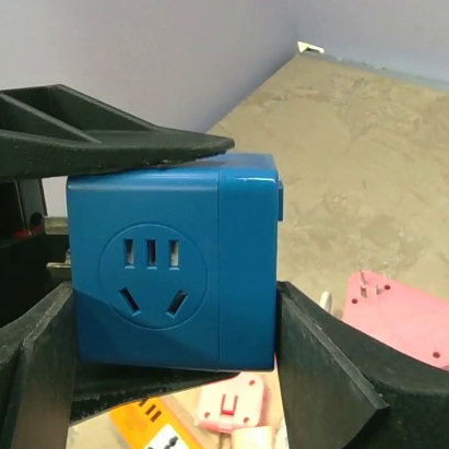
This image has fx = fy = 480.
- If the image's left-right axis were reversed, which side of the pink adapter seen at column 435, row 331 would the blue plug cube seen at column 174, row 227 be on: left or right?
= right
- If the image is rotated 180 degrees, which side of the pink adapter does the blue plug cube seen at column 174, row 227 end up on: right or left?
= right
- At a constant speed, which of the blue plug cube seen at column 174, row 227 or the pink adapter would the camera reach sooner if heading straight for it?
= the blue plug cube
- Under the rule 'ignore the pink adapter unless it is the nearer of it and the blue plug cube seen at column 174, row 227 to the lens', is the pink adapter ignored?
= yes
